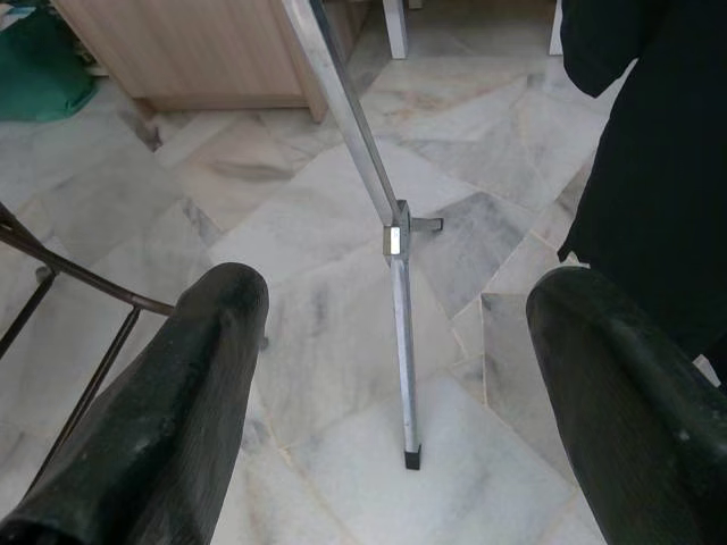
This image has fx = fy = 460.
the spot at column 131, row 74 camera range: 113.2 cm
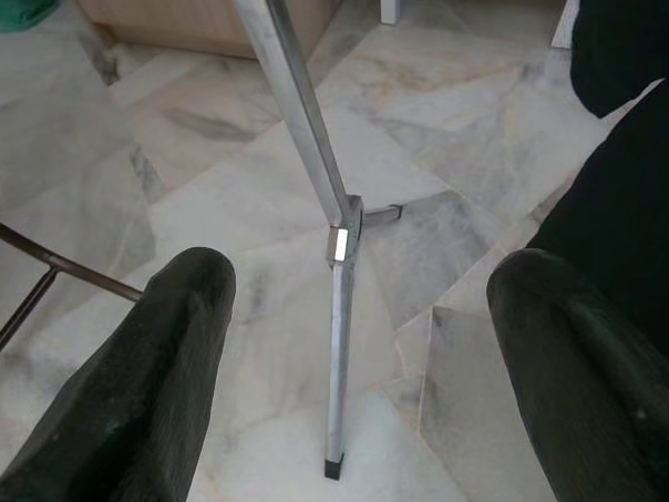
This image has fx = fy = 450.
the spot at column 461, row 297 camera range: 74.0 cm
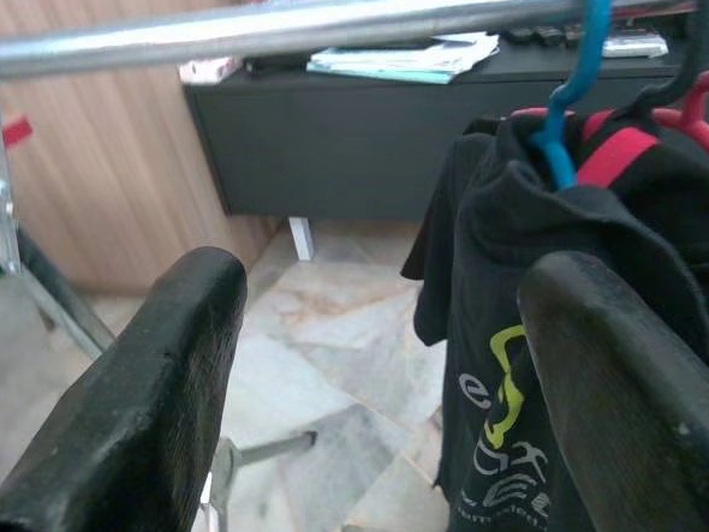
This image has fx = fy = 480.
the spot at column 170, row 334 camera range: 6.8 cm
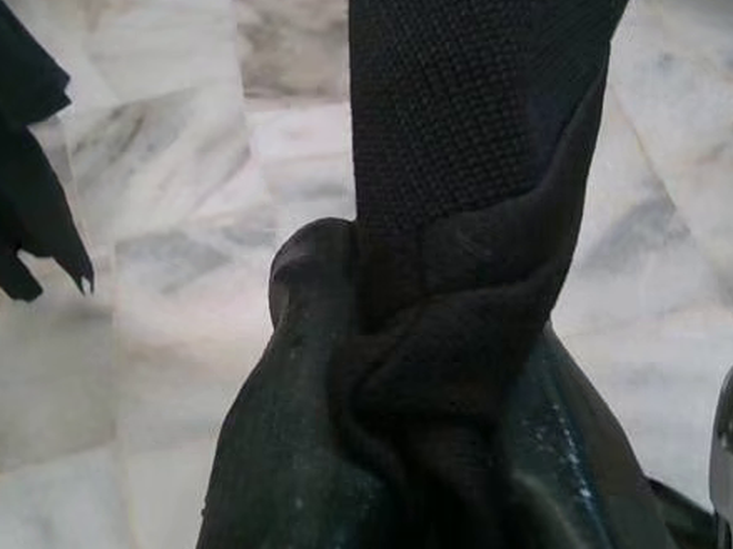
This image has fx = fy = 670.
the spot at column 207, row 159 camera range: 114.4 cm
